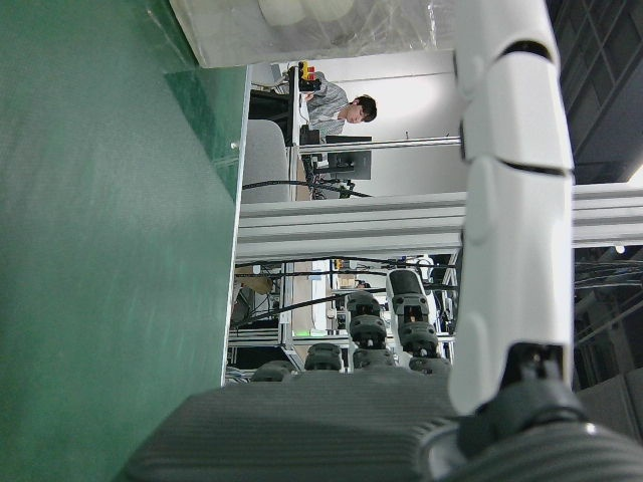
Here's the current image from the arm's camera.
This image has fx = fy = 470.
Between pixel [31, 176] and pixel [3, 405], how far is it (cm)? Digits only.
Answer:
5.7
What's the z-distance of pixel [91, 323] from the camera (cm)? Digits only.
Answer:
15.0
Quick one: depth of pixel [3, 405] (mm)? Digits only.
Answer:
107
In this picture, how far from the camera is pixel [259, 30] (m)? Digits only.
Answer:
0.247
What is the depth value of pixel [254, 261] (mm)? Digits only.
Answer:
503
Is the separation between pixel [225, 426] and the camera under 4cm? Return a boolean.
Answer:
false
